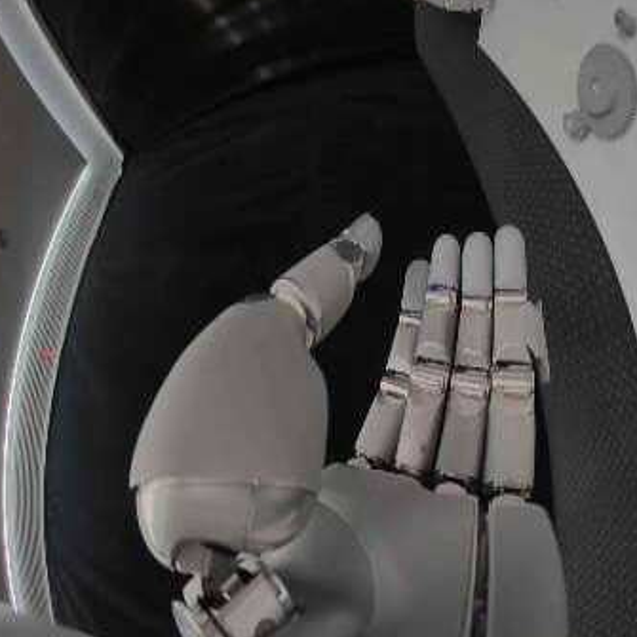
Input: How far does the camera sit from the point at column 122, row 231? (in centimetres)
Output: ~109.9 centimetres.
Input: The point at column 193, row 175 and the point at column 151, row 168: which one is nearer to the camera?
Output: The point at column 193, row 175.
Input: Which of these two is further from the camera: the point at column 506, row 153, the point at column 559, row 172?
Output: The point at column 506, row 153.
Input: I want the one farther from the camera, the point at column 227, row 191 or the point at column 478, row 128.
Output: The point at column 227, row 191.
Input: What is the Euclidean distance between the point at column 227, row 191 and the point at column 193, row 175? (in centimetres)
Output: ~29.1 centimetres.
